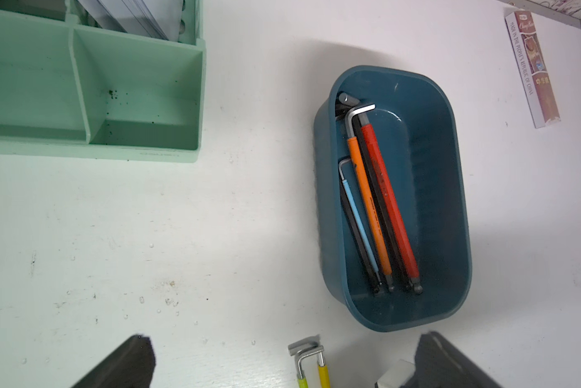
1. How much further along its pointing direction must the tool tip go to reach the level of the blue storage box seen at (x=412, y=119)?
That'd be 300mm.
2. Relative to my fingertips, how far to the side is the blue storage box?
Around 164mm right.
